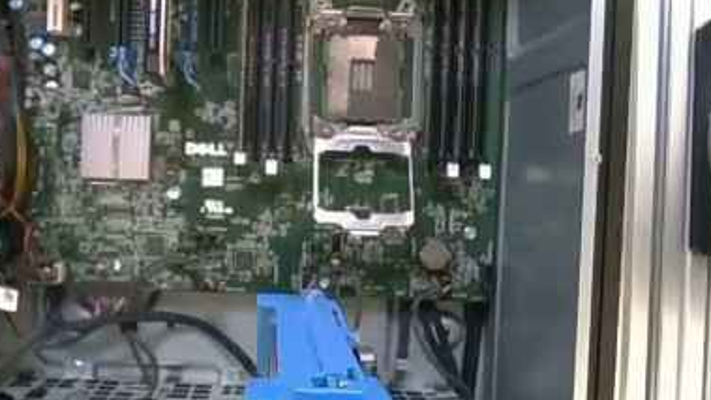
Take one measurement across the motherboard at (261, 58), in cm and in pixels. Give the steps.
Physical size ≈ 31.1 cm
Opposite edges: (26, 50), (500, 68)
Size in pixels = √((500 − 26)² + (68 − 50)²) = 474 px
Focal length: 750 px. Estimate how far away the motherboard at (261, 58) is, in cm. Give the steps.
Distance from the camera = focal length × physical size ÷ size in pixels = 750 × 31.1 ÷ 474 = 49.2 cm
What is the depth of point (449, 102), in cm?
48.8
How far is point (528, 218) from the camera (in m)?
0.44
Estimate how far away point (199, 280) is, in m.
0.50
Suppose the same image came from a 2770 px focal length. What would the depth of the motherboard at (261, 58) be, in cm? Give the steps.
Distance from the camera = focal length × physical size ÷ size in pixels = 2770 × 31.1 ÷ 474 = 181.7 cm
